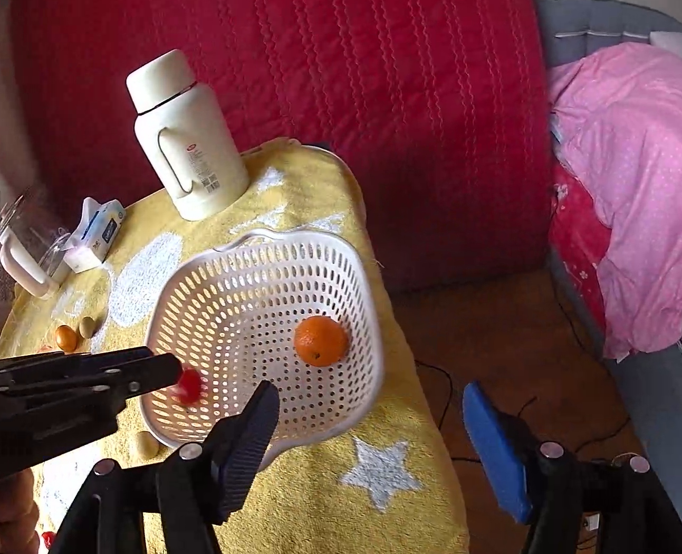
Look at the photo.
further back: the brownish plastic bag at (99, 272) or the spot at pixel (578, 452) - Not visible.
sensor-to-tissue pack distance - 44.8 centimeters.
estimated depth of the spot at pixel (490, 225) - 99.4 centimeters.
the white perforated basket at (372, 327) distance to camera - 19.4 centimeters.
